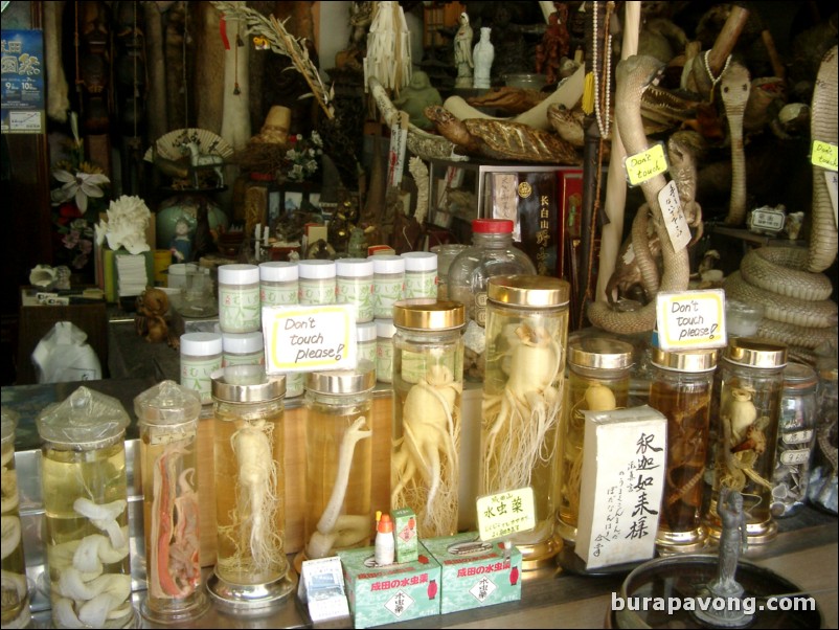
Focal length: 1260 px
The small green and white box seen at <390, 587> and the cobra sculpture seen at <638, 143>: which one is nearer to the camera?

The small green and white box.

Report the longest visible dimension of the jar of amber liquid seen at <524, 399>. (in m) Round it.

Approximately 0.3 metres.

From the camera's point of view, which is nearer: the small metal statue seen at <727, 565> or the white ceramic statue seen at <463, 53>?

The small metal statue.

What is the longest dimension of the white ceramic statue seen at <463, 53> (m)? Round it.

Approximately 0.2 metres.

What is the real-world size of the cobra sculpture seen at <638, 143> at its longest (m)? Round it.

Approximately 0.3 metres.

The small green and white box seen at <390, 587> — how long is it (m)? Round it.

Approximately 0.1 metres.

